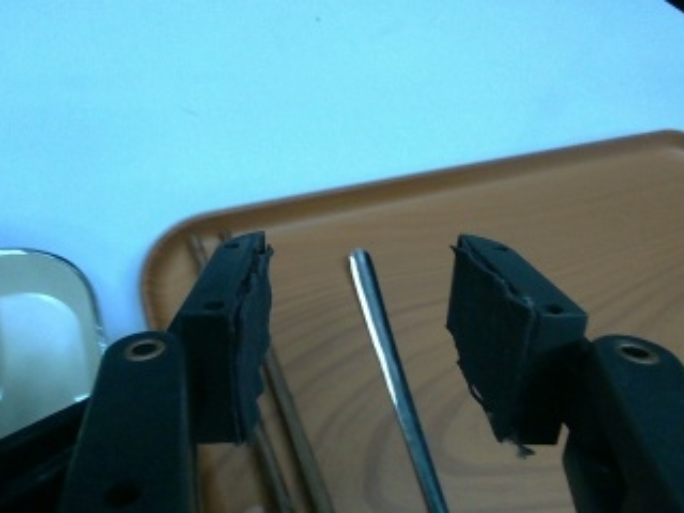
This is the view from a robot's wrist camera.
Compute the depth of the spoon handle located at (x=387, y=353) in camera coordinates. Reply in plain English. The spoon handle located at (x=387, y=353) sits about 18.7 centimeters away.
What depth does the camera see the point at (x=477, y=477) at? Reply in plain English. I'd estimate 16.6 centimeters.
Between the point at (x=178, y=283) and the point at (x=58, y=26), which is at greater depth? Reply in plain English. I'd go with the point at (x=58, y=26).
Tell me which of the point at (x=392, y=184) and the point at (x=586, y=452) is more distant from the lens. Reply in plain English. The point at (x=392, y=184) is more distant.
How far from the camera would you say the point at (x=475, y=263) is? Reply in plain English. Looks like 9.3 centimeters.
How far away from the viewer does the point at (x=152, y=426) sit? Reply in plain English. Around 5.5 centimeters.
